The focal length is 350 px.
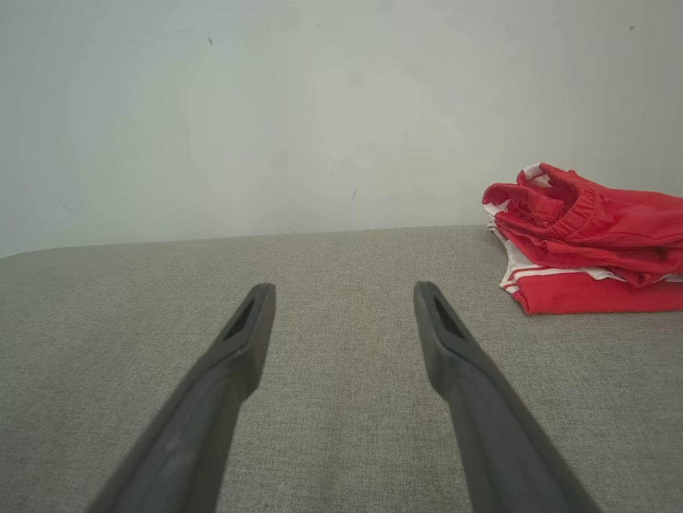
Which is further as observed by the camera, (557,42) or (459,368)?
(557,42)

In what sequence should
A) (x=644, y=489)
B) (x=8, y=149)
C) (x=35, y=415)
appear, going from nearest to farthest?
(x=644, y=489), (x=35, y=415), (x=8, y=149)

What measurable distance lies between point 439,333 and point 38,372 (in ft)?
1.011

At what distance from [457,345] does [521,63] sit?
0.500m

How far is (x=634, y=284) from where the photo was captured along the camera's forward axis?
0.786ft

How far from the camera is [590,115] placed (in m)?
0.455

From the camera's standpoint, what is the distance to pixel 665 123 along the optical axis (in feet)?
1.447

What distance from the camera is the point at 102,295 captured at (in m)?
0.345

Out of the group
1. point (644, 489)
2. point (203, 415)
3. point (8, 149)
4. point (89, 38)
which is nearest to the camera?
point (203, 415)

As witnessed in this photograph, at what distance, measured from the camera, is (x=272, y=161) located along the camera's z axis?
0.558 metres

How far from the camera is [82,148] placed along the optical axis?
0.599 m

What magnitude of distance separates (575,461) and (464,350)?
137 mm

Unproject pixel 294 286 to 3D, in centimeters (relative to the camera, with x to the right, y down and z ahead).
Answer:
(-4.2, 2.7, 31.5)

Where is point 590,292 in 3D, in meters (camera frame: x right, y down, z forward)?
(0.178, 0.026, 0.242)

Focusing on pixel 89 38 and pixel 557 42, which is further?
pixel 89 38

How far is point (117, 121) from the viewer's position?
1.860ft

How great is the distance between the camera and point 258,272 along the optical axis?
1.133 feet

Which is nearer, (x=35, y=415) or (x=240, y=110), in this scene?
(x=35, y=415)

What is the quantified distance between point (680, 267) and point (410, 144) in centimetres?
36.2

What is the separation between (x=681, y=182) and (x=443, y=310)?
606 mm

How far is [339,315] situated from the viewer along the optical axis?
0.271 metres

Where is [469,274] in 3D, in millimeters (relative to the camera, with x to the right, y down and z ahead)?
(112, 16, 300)

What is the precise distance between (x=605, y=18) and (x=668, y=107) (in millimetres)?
147
